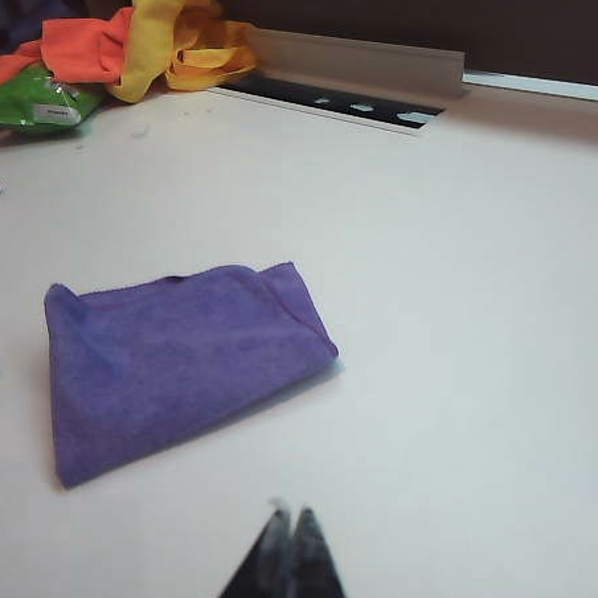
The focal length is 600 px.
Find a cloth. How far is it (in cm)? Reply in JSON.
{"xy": [175, 360], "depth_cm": 38.6}
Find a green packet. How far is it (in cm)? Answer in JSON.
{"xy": [33, 101], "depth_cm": 75.8}
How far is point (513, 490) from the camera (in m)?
0.309
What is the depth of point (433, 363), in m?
0.387
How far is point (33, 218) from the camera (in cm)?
61.1
